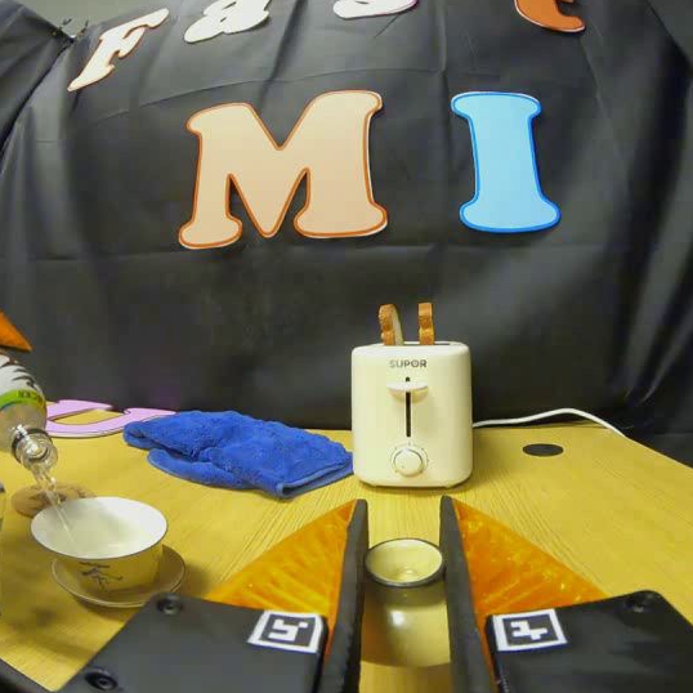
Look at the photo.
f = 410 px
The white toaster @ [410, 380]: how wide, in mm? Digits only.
130
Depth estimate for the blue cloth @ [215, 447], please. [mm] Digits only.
485
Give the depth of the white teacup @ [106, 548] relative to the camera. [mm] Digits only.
163
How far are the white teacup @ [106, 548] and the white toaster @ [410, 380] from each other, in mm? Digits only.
328
